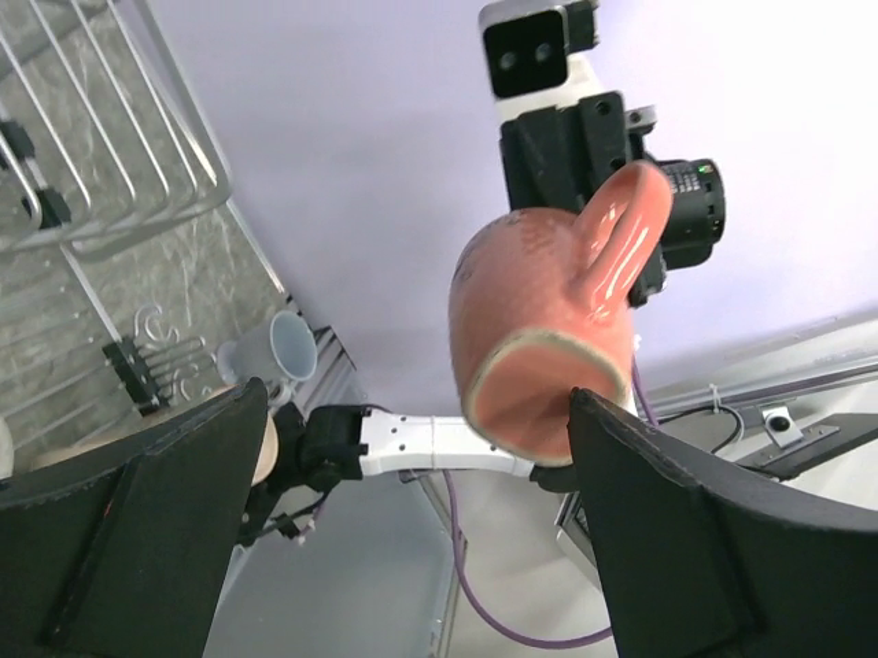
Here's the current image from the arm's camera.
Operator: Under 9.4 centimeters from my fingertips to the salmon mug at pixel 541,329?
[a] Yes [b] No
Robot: a
